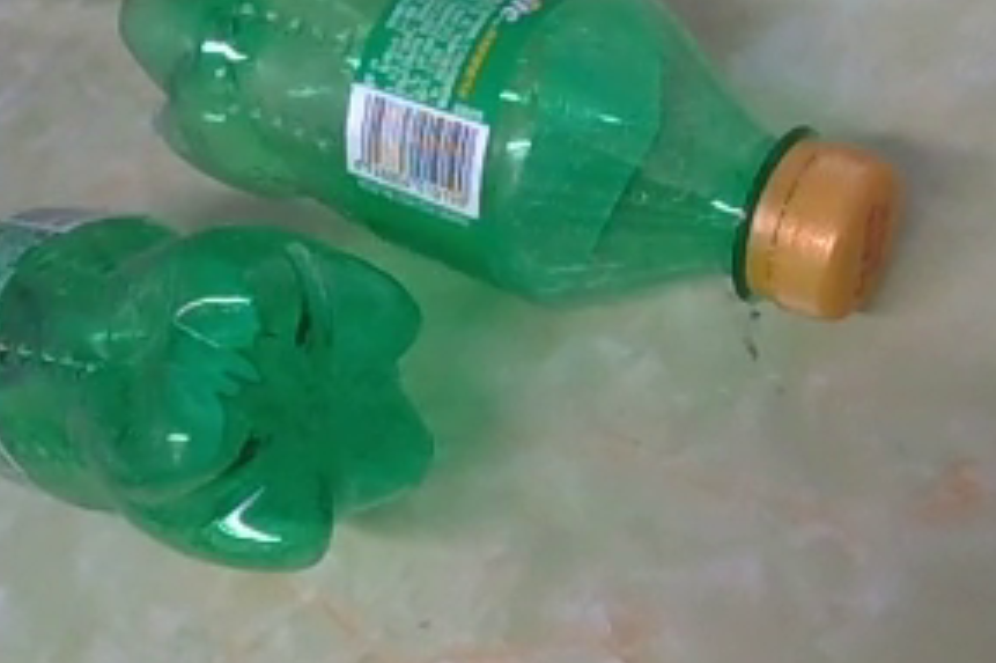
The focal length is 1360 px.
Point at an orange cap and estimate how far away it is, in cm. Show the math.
Position in the image: (817, 241)
Edge pixels: (799, 309), (843, 148)
Size in pixels = sqrt((843 - 799)^2 + (309 - 148)^2) = 167 px
Actual size ≈ 2.8 cm
Depth = focal length * actual size / size in pixels = 1360 * 2.8 / 167 = 22.8 cm
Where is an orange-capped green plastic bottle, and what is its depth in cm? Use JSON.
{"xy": [511, 119], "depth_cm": 23.4}
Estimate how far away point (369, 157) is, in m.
0.25
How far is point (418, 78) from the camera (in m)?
0.24
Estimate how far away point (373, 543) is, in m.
0.28
